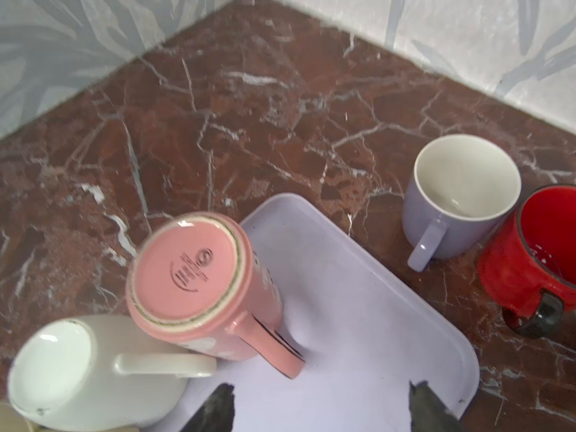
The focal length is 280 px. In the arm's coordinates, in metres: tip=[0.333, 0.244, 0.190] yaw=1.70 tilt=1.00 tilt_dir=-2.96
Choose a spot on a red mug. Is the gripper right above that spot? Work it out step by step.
Red mug: at (566, 253)
Spot straight below the gripper: (331, 407)
Offset right in the image ≈ 0.225 m
Offset up in the image ≈ 0.114 m
Image right, in the arm's axes = (cos(yaw), sin(yaw)) = (cos(1.70), sin(1.70)) = (-0.129, 0.992)
Image up, in the arm's axes = (-sin(yaw), cos(yaw)) = (-0.992, -0.129)
Move = offset right × image right + offset up × image up = 0.225 × (-0.129, 0.992) + 0.114 × (-0.992, -0.129) = (-0.142, 0.208) m
Target = tip + move = (0.333, 0.244) + (-0.142, 0.208) = (0.191, 0.452) m
Distance to move = √((-0.142)² + 0.208²) = 0.252 m
Lined up (within 0.02 m)? 0.252 ≥ 0.02, so no
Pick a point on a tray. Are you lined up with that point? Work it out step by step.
Tray: at (322, 427)
Spot straight below the gripper: (331, 407)
Offset right in the image ≈ -0.008 m
Offset up in the image ≈ -0.013 m
Image right, in the arm's axes = (cos(yaw), sin(yaw)) = (cos(1.70), sin(1.70)) = (-0.129, 0.992)
Image up, in the arm's axes = (-sin(yaw), cos(yaw)) = (-0.992, -0.129)
Move = offset right × image right + offset up × image up = -0.008 × (-0.129, 0.992) + (-0.013) × (-0.992, -0.129) = (0.014, -0.006) m
Target = tip + move = (0.333, 0.244) + (0.014, -0.006) = (0.347, 0.238) m
Distance to move = √(0.014² + (-0.006)²) = 0.015 m
Lined up (within 0.02 m)? 0.015 < 0.02, so yes
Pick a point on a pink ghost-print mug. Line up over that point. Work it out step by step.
Pink ghost-print mug: at (203, 293)
Spot straight below the gripper: (331, 407)
Offset right in the image ≈ -0.077 m
Offset up in the image ≈ 0.058 m
Image right, in the arm's axes = (cos(yaw), sin(yaw)) = (cos(1.70), sin(1.70)) = (-0.129, 0.992)
Image up, in the arm's axes = (-sin(yaw), cos(yaw)) = (-0.992, -0.129)
Move = offset right × image right + offset up × image up = -0.077 × (-0.129, 0.992) + 0.058 × (-0.992, -0.129) = (-0.048, -0.084) m
Target = tip + move = (0.333, 0.244) + (-0.048, -0.084) = (0.285, 0.160) m
Distance to move = √((-0.048)² + (-0.084)²) = 0.097 m
Lined up already (within 0.02 m)? 0.097 ≥ 0.02, so no
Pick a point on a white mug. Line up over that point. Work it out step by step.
White mug: at (94, 376)
Spot straight below the gripper: (331, 407)
Offset right in the image ≈ -0.145 m
Offset up in the image ≈ 0.016 m
Image right, in the arm's axes = (cos(yaw), sin(yaw)) = (cos(1.70), sin(1.70)) = (-0.129, 0.992)
Image up, in the arm's axes = (-sin(yaw), cos(yaw)) = (-0.992, -0.129)
Move = offset right × image right + offset up × image up = -0.145 × (-0.129, 0.992) + 0.016 × (-0.992, -0.129) = (0.003, -0.146) m
Target = tip + move = (0.333, 0.244) + (0.003, -0.146) = (0.336, 0.098) m
Distance to move = √(0.003² + (-0.146)²) = 0.146 m
Lined up already (within 0.02 m)? 0.146 ≥ 0.02, so no
